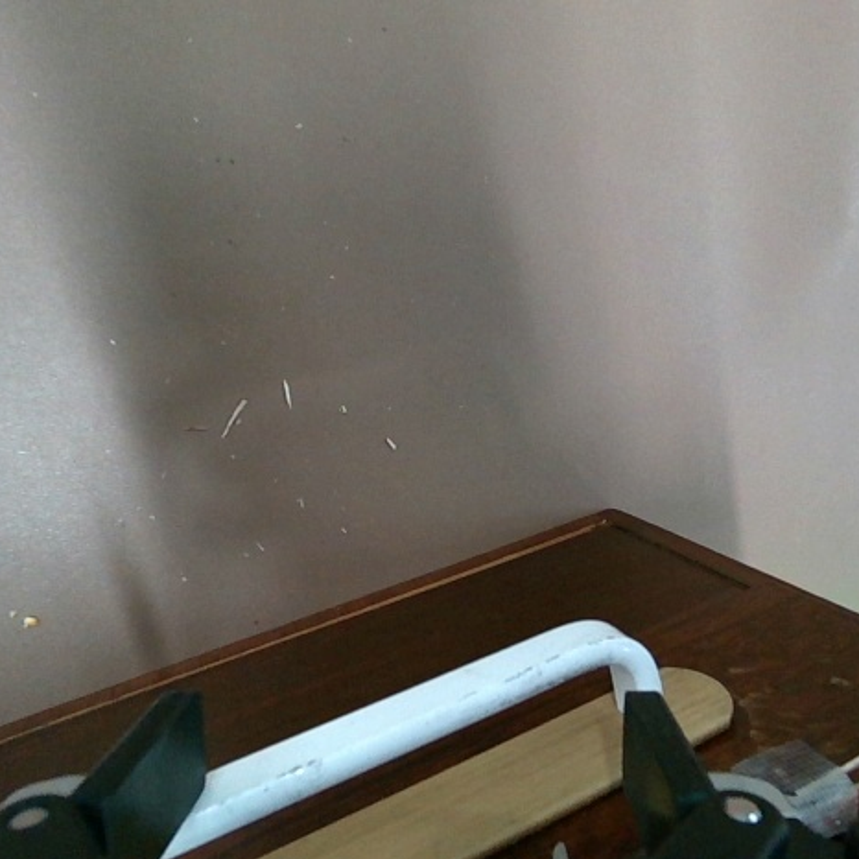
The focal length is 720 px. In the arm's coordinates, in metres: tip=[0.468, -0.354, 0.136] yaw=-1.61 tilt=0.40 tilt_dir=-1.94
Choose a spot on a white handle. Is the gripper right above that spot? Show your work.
White handle: at (253, 788)
Going straight down, the gripper lands at: (416, 720)
Offset right in the image ≈ -0.038 m
Offset up in the image ≈ -0.002 m
Image right, in the arm's axes = (cos(yaw), sin(yaw)) = (cos(-1.61), sin(-1.61)) = (-0.039, -0.999)
Image up, in the arm's axes = (-sin(yaw), cos(yaw)) = (0.999, -0.039)
Move = offset right × image right + offset up × image up = -0.038 × (-0.039, -0.999) + (-0.002) × (0.999, -0.039) = (-0.001, 0.038) m
New position = tip + move = (0.468, -0.354) + (-0.001, 0.038) = (0.467, -0.316) m
Distance to move = √((-0.001)² + 0.038²) = 0.038 m
Lined up (within 0.02 m)? 0.038 ≥ 0.02, so no
